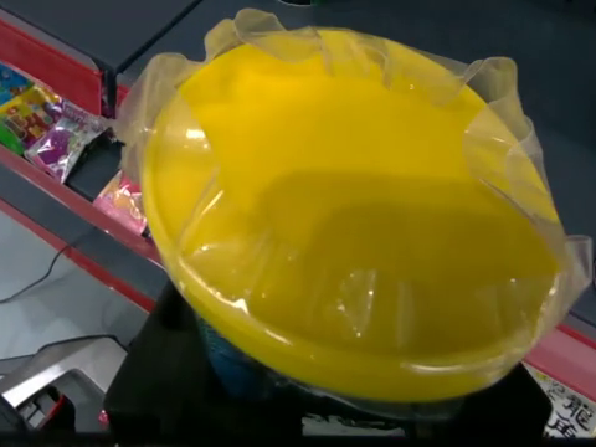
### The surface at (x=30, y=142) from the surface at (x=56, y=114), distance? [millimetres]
Straight line: 78 millimetres.

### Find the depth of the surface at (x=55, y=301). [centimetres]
Estimated at 110.7 centimetres.

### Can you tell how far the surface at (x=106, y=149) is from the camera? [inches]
The camera is 30.1 inches from the surface at (x=106, y=149).

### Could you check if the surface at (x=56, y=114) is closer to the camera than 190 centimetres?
yes

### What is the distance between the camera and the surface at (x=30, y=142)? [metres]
0.743 metres from the camera.

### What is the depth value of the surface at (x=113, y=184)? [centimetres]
Around 71.9 centimetres.

